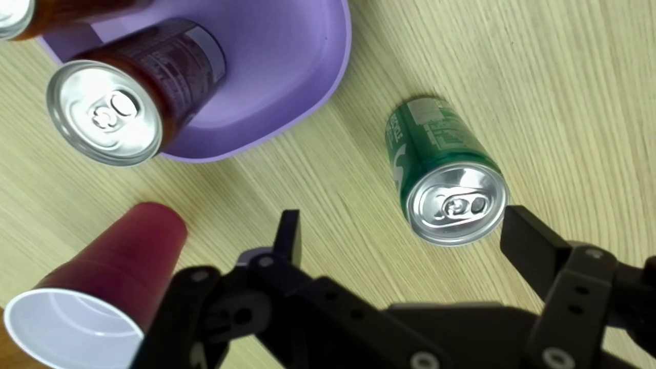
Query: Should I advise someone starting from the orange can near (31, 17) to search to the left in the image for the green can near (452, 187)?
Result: no
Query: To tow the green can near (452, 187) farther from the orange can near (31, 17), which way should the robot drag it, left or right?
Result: right
